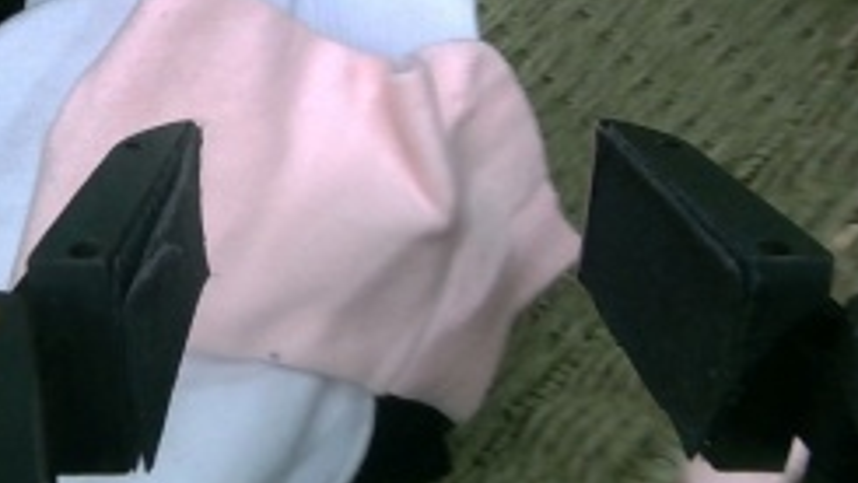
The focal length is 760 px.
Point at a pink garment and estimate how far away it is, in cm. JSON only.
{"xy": [390, 236], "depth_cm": 17.7}
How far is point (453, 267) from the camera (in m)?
0.19
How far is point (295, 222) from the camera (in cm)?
17.3
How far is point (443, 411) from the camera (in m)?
0.19
